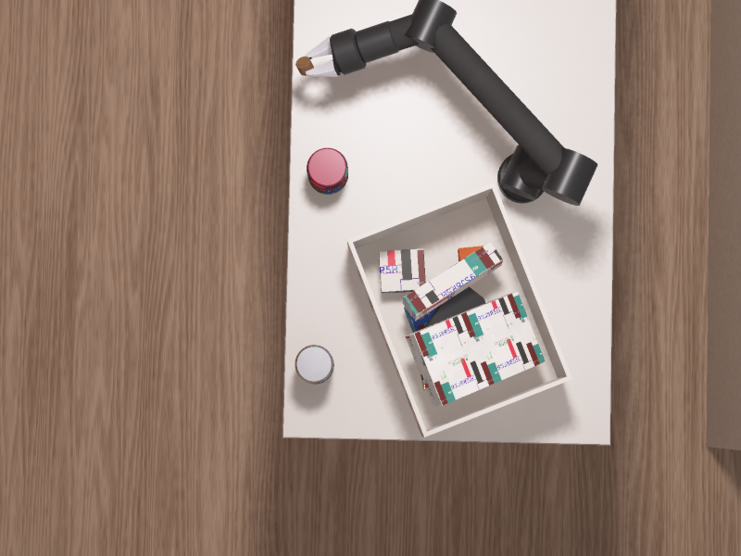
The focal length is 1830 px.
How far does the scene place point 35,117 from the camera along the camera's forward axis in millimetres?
4386

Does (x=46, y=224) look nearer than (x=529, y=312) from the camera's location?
No

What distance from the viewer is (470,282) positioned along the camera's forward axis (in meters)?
3.51

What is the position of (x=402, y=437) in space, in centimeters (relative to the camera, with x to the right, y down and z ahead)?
(6.3, 31.5, 361.1)

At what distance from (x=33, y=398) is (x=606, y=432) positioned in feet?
4.78

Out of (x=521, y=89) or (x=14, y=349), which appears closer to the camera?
(x=521, y=89)

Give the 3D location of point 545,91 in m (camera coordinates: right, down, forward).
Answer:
(0.349, -0.373, 3.662)

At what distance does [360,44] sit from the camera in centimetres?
345.2

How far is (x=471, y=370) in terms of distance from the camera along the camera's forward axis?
3.48 metres

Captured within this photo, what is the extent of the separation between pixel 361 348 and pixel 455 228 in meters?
0.30

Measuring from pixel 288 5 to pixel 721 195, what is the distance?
3.689 feet

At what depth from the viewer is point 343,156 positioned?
3.55 metres

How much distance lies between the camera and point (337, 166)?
3531 millimetres

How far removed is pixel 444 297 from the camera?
349.5cm

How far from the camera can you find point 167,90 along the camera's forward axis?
439.2 cm

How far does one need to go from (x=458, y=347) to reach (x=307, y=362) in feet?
0.96
